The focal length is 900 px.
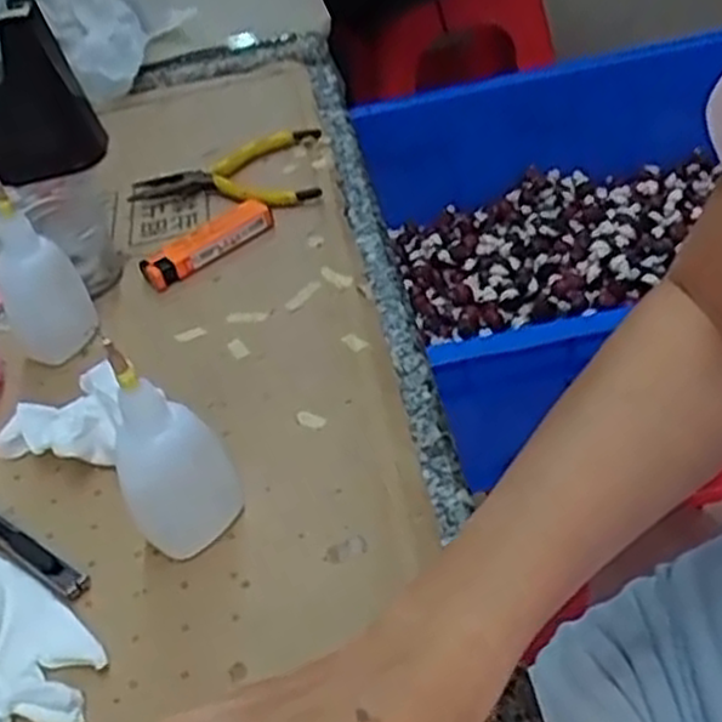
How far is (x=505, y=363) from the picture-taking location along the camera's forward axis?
0.633m

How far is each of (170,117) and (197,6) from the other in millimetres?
173

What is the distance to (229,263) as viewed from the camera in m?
0.515

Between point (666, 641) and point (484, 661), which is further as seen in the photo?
point (666, 641)

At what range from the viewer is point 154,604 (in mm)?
349

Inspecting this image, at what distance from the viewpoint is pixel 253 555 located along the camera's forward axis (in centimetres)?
35.9

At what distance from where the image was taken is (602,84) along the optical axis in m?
0.937

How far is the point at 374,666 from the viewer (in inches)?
10.23

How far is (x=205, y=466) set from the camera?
0.347 metres

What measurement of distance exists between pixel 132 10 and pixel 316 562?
21.64 inches

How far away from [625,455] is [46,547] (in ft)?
0.788

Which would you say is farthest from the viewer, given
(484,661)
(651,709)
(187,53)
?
(187,53)

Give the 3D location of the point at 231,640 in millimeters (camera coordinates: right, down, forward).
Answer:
(-49, 105, 333)

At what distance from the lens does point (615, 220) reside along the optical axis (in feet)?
2.801

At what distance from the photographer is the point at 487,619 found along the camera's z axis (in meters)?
0.270

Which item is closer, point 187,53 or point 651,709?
point 651,709

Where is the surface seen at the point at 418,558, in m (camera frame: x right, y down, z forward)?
(0.022, 0.078, 0.350)

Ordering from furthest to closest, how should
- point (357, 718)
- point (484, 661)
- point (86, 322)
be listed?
point (86, 322) > point (484, 661) > point (357, 718)

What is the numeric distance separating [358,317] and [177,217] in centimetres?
15.8

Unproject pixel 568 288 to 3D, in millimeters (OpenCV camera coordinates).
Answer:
(178, -61, 788)

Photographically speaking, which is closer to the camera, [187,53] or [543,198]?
[187,53]

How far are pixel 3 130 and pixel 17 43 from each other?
0.078m

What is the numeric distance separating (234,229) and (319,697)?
13.02 inches
